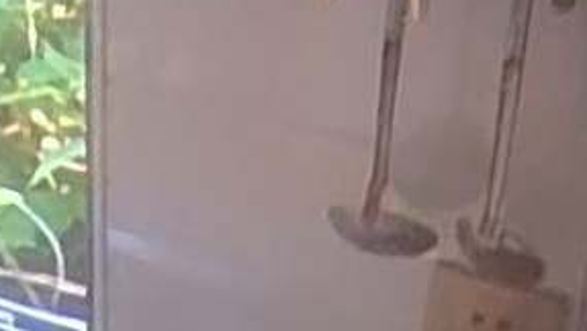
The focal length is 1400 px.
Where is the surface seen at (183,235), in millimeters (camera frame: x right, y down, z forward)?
(-83, 53, 1060)

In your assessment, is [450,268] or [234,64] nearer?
[450,268]

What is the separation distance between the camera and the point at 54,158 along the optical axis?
7.436ft

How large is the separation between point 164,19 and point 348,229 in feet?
0.763

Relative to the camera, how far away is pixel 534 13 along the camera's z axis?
0.763 meters

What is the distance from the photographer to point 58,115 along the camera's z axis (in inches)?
87.10

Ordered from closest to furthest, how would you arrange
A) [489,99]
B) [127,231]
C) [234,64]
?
1. [489,99]
2. [234,64]
3. [127,231]

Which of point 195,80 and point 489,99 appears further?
point 195,80

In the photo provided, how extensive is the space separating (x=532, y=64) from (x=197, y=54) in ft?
0.895

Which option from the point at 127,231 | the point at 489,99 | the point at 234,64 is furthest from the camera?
the point at 127,231

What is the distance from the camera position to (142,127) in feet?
3.388

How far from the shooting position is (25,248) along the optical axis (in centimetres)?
195.3

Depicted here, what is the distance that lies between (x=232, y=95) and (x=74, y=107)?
123.3cm

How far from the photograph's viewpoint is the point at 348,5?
84.9 cm

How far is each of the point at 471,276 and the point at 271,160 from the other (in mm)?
191

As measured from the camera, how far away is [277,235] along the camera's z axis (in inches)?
39.82

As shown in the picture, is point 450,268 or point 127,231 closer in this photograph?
point 450,268

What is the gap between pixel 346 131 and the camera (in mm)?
921

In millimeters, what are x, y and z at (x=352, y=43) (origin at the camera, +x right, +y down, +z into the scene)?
(37, -76, 872)

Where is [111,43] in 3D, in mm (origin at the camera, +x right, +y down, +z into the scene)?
(-129, -86, 1003)

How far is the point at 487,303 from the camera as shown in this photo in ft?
2.802

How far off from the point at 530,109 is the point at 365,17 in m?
0.115

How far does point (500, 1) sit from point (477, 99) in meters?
0.086
